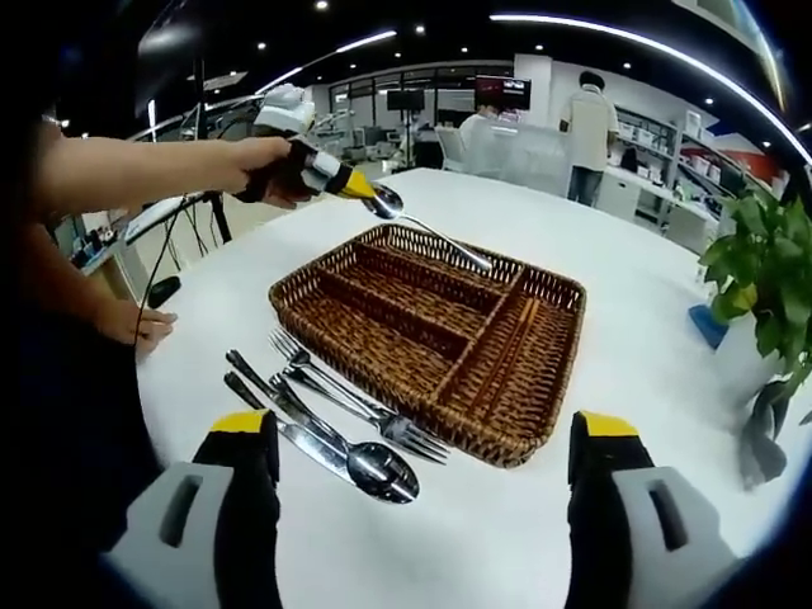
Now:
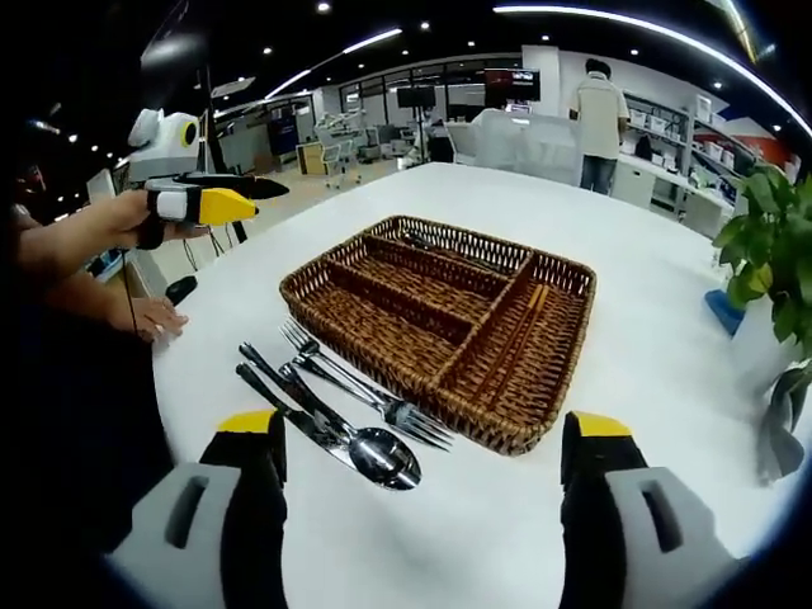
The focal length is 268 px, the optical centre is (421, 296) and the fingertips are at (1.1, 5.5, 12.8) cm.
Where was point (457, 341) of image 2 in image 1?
[452, 356]
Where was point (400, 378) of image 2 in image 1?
[397, 394]
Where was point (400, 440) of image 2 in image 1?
[396, 453]
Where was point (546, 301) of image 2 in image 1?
[536, 315]
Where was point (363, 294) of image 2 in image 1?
[354, 304]
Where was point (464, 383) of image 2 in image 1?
[459, 397]
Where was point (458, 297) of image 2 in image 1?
[449, 309]
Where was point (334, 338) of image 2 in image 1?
[325, 348]
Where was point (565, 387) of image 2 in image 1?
[559, 402]
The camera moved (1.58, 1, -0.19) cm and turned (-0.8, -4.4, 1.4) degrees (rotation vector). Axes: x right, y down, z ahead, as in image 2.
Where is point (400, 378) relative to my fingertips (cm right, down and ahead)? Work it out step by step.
Match in image 1: (397, 394)
Lens distortion: small
Without the rotation = (397, 394) rotated by (0.8, 4.4, -1.4) degrees = (420, 390)
Parallax in x = 420 - 400 = 20 px
Pixels from centre = 420 - 421 = -1 px
Depth = (focal length * move right - pixels from centre * move ahead) / parallax = (268 * 1.58 - (-1) * (-0.19)) / 20 = (423.44 - 0.19) / 20 = 423.25 / 20 = 21.2 cm
Right of the camera: about -1.8 cm
Down from the camera: about 6.7 cm
From the fingertips = (right, down, depth) - fingertips = (-1.8, 6.7, 21.2) - (1.1, 5.5, 12.8) = (-2.9, 1.2, 8.4) cm
Would the fingertips close on that exact spot? no
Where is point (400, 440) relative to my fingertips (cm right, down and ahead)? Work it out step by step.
Match in image 1: (396, 453)
Lens distortion: large, but it mostly cancels out here
Without the rotation = (396, 453) rotated by (0.8, 4.4, -1.4) degrees = (421, 448)
Parallax in x = 421 - 400 = 21 px
Pixels from centre = 421 - 421 = 0 px
Depth = (focal length * move right - pixels from centre * move ahead) / parallax = (268 * 1.58 - 0 * (-0.19)) / 21 = (423.44 - 0) / 21 = 423.44 / 21 = 20.2 cm
Right of the camera: about -1.8 cm
Down from the camera: about 12.2 cm
From the fingertips = (right, down, depth) - fingertips = (-1.8, 12.2, 20.2) - (1.1, 5.5, 12.8) = (-2.9, 6.7, 7.4) cm
Would the fingertips close on that exact spot? no
